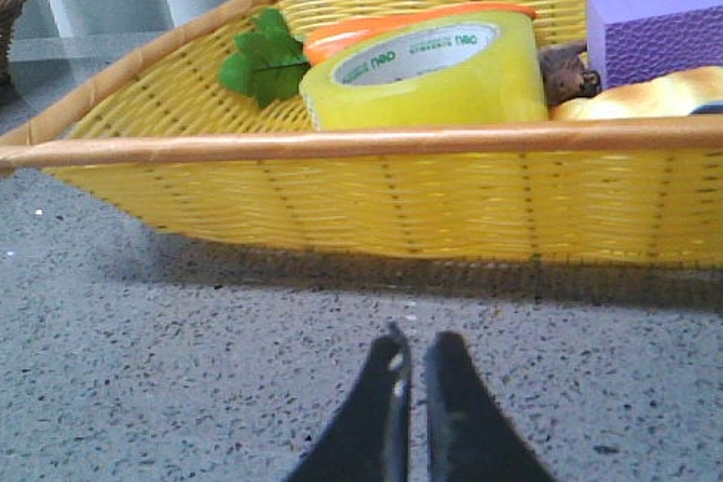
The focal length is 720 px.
Please give the horizontal and the vertical move that line up the jaws with the tape at [464, 70]. That's 2.6 cm right and 1.1 cm up.
Guess how far the tape at [464, 70] is from the lens. About 30.3 cm from the camera.
whats the distance gripper tips -> the yellow basket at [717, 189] That's about 14.3 cm.
